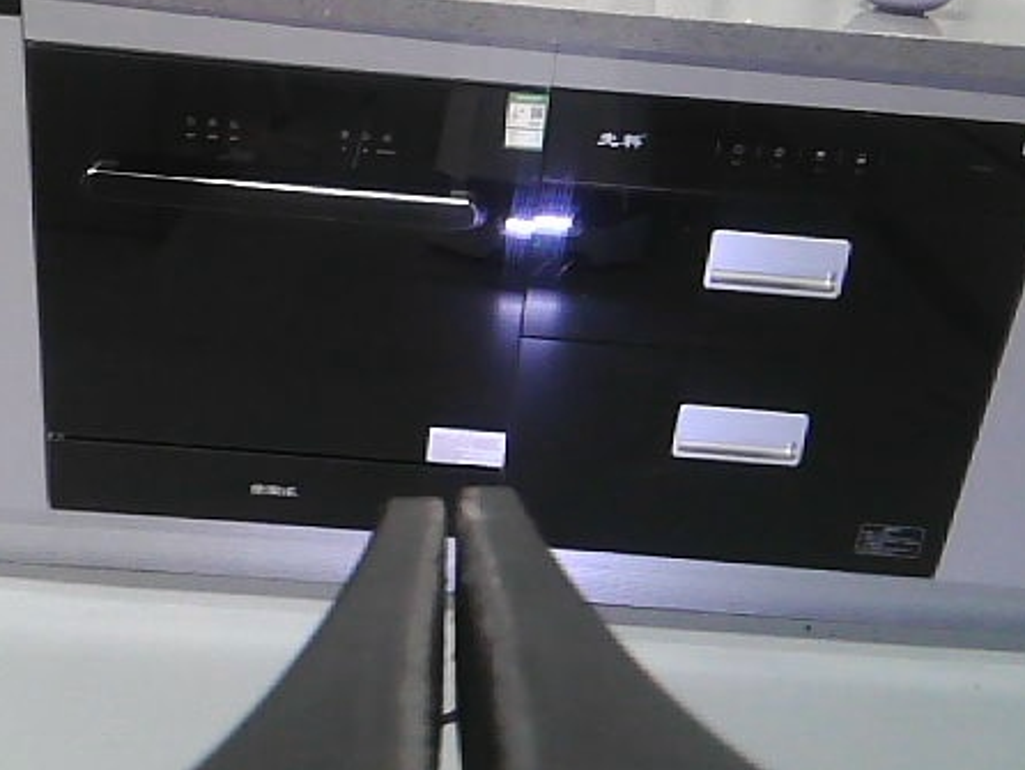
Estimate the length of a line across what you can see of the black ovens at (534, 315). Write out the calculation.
Real size: about 115.6 cm
Opposite edges: (40, 275), (998, 353)
Apparent size = sqrt((998 - 40)^2 + (353 - 275)^2) = 961 px
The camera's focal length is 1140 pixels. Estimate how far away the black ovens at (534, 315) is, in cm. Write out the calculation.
Depth = focal length * real size / apparent size = 1140 * 115.6 / 961 = 137.1 cm
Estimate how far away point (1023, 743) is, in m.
1.413
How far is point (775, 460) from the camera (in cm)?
146.6
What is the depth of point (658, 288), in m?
1.371
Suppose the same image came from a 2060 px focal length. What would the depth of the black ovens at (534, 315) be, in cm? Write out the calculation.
Depth = focal length * real size / apparent size = 2060 * 115.6 / 961 = 247.8 cm
